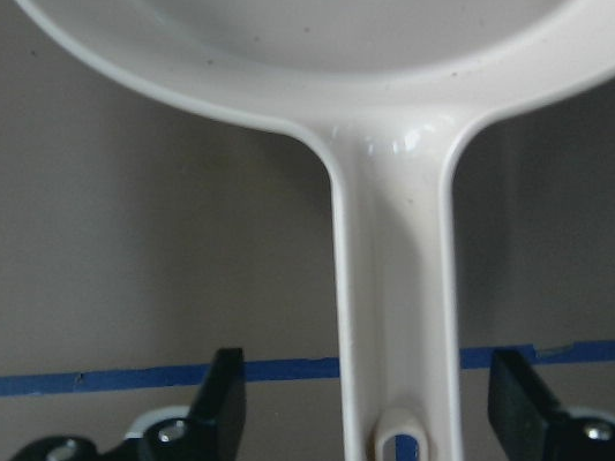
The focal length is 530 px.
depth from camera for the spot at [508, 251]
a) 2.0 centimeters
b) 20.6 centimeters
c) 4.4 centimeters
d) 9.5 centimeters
b) 20.6 centimeters
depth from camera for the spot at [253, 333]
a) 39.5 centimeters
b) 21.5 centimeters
b) 21.5 centimeters
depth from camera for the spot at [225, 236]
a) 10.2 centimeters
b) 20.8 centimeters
b) 20.8 centimeters
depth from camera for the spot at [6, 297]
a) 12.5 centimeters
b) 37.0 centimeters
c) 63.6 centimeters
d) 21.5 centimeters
d) 21.5 centimeters
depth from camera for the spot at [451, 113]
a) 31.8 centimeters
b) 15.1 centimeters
b) 15.1 centimeters
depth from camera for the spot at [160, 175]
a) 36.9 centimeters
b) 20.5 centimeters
b) 20.5 centimeters
